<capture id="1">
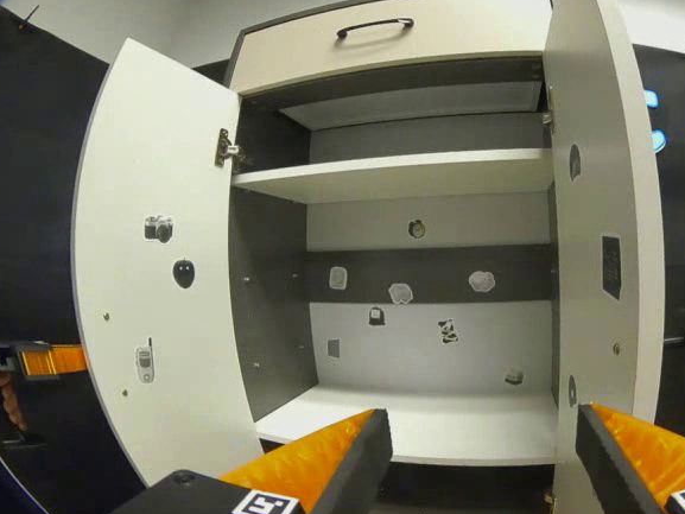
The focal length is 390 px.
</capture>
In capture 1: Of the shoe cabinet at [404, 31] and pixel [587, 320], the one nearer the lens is pixel [587, 320].
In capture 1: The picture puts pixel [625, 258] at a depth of 6.7 inches.
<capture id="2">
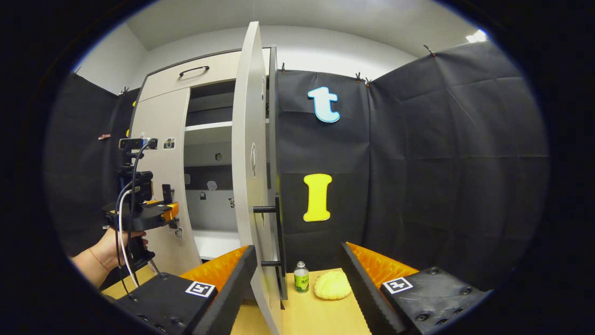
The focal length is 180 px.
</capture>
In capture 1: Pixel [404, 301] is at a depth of 31.6 inches.
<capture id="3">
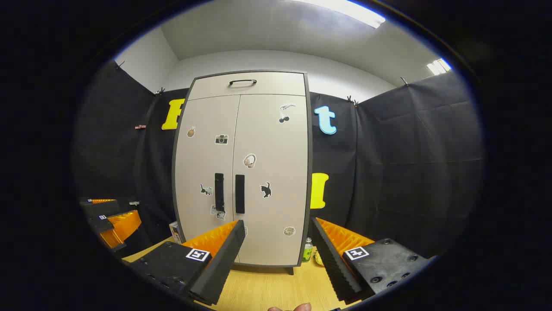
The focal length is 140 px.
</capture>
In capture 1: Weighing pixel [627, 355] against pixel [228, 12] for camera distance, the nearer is pixel [627, 355].
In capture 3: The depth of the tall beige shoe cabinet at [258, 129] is 18.6 inches.
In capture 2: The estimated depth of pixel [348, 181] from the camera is 44.4 inches.
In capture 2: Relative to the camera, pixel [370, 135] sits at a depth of 47.9 inches.
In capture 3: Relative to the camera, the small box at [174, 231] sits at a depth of 18.6 inches.
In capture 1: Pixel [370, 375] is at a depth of 32.6 inches.
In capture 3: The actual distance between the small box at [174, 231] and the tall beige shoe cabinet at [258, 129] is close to 27.8 inches.
